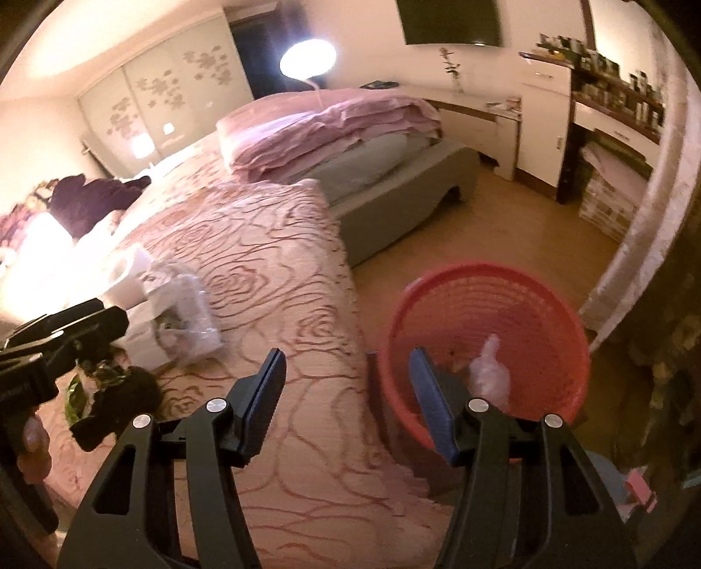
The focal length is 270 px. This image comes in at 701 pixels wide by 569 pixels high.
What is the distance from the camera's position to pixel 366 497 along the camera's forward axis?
121 mm

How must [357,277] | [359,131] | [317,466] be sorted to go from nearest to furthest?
[317,466] < [359,131] < [357,277]

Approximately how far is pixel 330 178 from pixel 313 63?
54.8cm

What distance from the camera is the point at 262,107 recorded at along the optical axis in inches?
51.94

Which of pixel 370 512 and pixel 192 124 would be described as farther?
pixel 192 124

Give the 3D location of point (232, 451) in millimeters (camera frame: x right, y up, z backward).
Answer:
(-32, -46, -61)

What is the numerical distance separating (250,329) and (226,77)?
4.003 m

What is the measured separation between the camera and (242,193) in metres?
0.439

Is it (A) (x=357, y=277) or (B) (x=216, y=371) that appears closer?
(B) (x=216, y=371)

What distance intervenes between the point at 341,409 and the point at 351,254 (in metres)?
0.902

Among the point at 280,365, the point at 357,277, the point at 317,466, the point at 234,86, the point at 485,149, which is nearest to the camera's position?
the point at 280,365

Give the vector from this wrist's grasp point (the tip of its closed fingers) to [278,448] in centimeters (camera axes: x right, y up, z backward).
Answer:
(-4.6, -6.7, -1.9)

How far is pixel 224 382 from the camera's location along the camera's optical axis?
187mm

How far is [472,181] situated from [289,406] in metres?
1.326

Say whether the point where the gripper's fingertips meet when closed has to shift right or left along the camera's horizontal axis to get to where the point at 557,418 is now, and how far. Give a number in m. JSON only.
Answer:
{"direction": "right", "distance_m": 0.067}

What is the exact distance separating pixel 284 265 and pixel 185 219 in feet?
1.103

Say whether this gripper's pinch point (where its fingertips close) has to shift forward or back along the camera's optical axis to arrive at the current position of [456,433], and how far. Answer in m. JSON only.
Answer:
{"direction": "back", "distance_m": 0.063}

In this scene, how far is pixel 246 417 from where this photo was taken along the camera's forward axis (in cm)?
7.4

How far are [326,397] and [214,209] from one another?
0.411 m

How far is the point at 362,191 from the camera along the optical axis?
0.969 metres

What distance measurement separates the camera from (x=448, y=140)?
1.071m

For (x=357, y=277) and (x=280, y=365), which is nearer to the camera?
(x=280, y=365)

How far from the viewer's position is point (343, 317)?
23.5 cm

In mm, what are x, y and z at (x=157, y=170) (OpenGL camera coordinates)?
(-1577, 975, -1659)

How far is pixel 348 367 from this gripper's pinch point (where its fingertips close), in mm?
63

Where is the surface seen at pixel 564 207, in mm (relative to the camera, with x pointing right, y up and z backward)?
(1190, 447, -1080)

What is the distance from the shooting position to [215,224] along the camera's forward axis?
1.161 feet
